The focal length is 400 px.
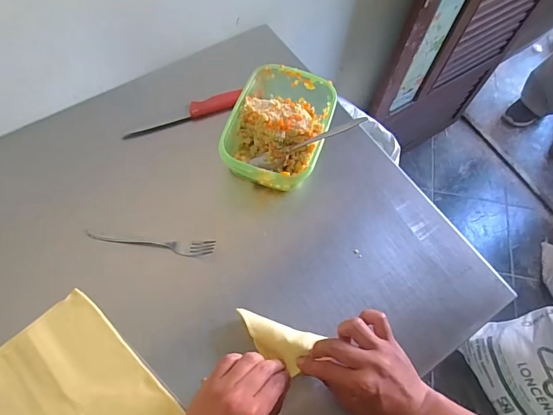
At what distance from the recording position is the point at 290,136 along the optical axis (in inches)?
22.45

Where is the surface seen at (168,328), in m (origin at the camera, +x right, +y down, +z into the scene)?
(-0.131, 0.146, 0.488)

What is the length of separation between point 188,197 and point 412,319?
0.346 meters

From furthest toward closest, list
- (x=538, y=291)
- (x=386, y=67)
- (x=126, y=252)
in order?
(x=538, y=291)
(x=386, y=67)
(x=126, y=252)

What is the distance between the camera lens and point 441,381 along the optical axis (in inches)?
53.30

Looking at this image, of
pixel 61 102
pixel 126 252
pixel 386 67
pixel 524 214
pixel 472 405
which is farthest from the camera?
pixel 524 214

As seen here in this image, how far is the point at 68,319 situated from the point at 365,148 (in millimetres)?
466

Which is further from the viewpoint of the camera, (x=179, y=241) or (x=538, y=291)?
(x=538, y=291)

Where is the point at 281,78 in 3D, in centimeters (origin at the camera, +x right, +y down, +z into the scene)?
(0.8, -20.4, 63.8)

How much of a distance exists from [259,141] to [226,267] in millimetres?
192

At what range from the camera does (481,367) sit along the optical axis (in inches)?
49.29

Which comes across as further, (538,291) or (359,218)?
(538,291)

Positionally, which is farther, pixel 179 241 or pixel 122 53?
pixel 122 53

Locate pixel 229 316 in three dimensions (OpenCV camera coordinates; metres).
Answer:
(-0.058, 0.136, 0.501)

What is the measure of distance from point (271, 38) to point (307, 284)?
17.52 inches

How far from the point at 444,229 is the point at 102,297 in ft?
1.528

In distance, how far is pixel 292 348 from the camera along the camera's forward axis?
46.2cm

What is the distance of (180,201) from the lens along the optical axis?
57.4 cm

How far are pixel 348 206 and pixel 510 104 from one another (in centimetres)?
163.3

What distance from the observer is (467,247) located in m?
0.565

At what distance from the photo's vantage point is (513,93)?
1.866 meters

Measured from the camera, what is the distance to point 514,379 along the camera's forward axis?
3.751ft

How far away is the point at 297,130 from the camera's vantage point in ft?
1.862
